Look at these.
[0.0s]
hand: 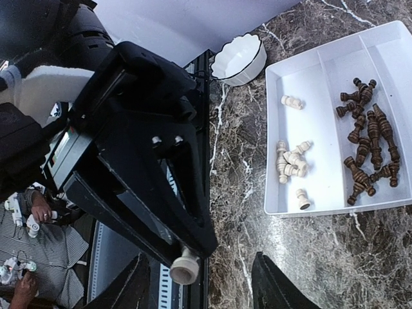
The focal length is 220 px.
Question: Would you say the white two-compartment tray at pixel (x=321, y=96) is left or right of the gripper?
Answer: right

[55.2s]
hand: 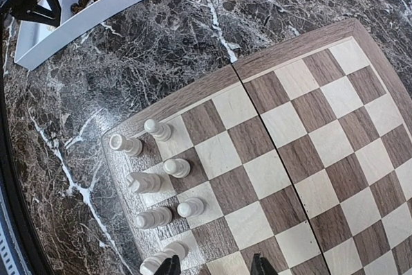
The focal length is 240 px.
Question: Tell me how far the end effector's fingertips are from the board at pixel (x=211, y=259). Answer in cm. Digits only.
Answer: 9.1

